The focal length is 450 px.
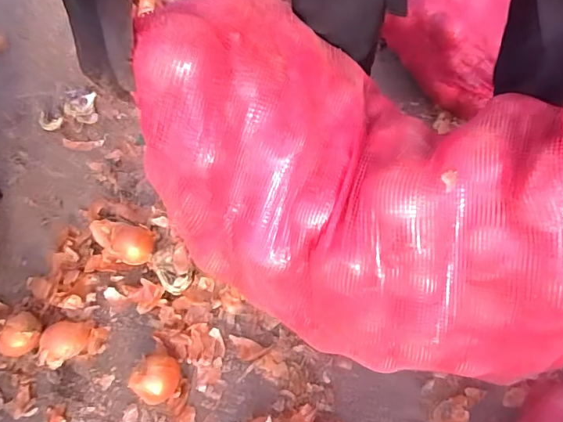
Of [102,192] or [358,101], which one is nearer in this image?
[358,101]

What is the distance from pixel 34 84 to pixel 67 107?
0.156 metres

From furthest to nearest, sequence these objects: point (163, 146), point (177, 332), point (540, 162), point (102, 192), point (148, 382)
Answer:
point (102, 192), point (177, 332), point (148, 382), point (163, 146), point (540, 162)

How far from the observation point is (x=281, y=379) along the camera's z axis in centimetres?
83.0

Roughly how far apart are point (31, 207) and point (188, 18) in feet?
2.678

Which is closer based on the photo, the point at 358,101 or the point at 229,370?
the point at 358,101

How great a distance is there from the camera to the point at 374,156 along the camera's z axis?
20.90 inches

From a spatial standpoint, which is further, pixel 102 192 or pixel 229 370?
pixel 102 192

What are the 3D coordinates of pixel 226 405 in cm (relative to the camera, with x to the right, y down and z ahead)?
(-9.7, 35.5, 83.8)

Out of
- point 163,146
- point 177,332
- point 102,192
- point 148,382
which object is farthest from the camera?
point 102,192

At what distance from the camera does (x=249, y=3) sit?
20.15 inches

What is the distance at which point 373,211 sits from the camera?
47.5 centimetres

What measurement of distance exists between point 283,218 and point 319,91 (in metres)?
0.157

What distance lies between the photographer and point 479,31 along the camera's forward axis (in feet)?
2.899

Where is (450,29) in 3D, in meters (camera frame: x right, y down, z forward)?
(0.358, -0.384, 0.910)

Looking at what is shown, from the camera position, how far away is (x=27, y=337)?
2.922 feet

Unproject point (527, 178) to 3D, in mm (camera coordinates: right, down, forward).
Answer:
(238, -32, 408)

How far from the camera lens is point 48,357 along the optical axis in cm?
90.3

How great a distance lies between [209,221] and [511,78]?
0.420 meters

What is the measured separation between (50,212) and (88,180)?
10.7 centimetres

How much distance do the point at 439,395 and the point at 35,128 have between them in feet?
3.743

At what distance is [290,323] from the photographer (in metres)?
0.625

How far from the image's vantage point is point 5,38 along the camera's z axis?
4.465 feet
